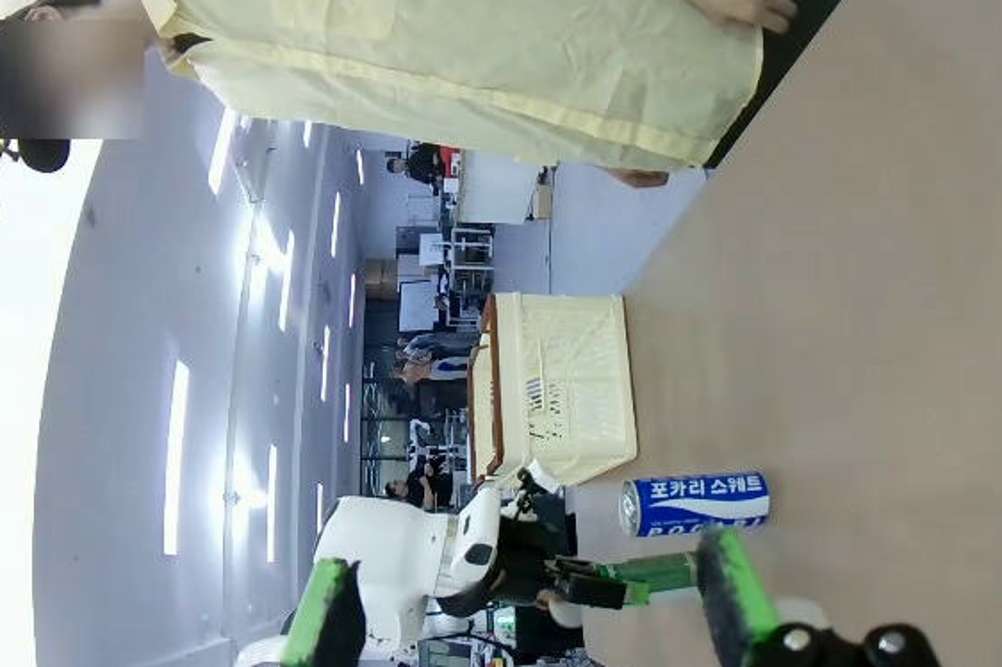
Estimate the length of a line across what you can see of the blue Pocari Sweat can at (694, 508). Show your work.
Physical span ≈ 4.4 cm
Edges: (692, 477), (696, 530)
Span in the image = √((696 − 692)² + (530 − 477)²) = 53 px
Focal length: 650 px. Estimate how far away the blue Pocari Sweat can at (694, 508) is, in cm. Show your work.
Distance = focal length × physical span ÷ span in the image = 650 × 4.4 ÷ 53 = 54.0 cm
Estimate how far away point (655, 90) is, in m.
0.602
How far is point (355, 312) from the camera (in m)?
4.669
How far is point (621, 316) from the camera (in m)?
0.888
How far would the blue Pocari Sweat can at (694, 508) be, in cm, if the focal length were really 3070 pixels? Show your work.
Distance = focal length × physical span ÷ span in the image = 3070 × 4.4 ÷ 53 = 254.9 cm
